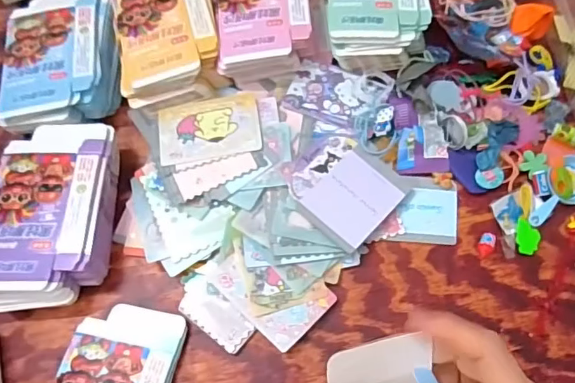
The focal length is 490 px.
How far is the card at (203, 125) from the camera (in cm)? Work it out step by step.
Edges: (158, 142), (260, 122)
Actual size ≈ 9.3 cm
Size in pixels = √((260 − 158)² + (142 − 122)²) = 104 px
Distance from the camera = focal length × actual size ÷ size in pixels = 490 × 9.3 ÷ 104 = 43.8 cm
